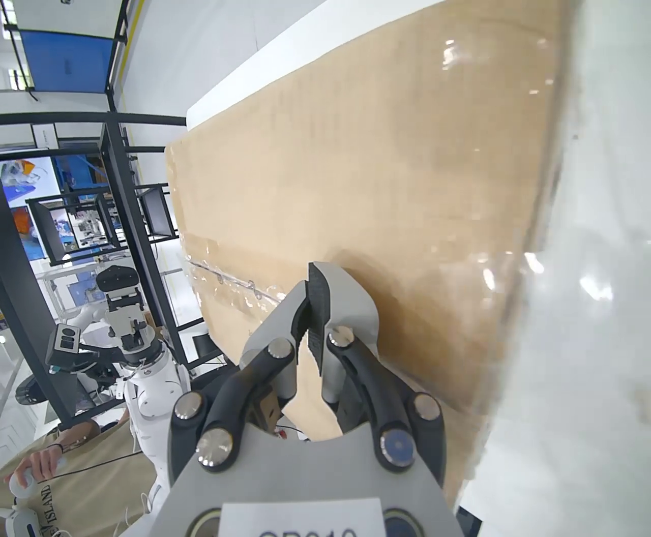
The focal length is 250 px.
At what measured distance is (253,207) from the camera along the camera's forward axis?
0.18 m

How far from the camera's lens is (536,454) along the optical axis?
0.23 m

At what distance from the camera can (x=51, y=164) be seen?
2.59m

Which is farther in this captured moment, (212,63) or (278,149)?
(212,63)

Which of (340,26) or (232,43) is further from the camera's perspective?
(232,43)

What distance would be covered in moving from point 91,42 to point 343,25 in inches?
155.04

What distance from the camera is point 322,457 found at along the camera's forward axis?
0.06m

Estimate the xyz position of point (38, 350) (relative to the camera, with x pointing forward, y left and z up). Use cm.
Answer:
(62.5, 73.7, -21.2)

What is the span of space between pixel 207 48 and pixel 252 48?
52.2 centimetres

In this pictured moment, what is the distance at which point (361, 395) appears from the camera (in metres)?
0.07

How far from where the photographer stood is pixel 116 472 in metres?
0.67

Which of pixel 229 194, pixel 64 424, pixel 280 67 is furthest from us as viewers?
pixel 64 424

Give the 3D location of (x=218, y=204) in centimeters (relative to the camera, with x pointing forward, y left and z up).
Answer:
(21.7, 8.6, 5.7)

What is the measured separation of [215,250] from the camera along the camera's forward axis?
251 millimetres

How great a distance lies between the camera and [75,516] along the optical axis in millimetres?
600

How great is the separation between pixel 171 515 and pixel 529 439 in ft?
1.05

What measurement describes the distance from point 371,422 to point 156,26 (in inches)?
120.42

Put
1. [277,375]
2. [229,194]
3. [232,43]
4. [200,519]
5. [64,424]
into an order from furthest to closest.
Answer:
1. [232,43]
2. [64,424]
3. [229,194]
4. [277,375]
5. [200,519]

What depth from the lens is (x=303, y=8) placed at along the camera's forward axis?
0.93 metres

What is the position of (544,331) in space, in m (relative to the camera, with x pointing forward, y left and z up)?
(0.195, -0.192, -0.051)

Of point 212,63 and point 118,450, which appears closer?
point 118,450

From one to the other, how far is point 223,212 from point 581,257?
282 mm

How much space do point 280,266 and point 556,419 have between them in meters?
0.28
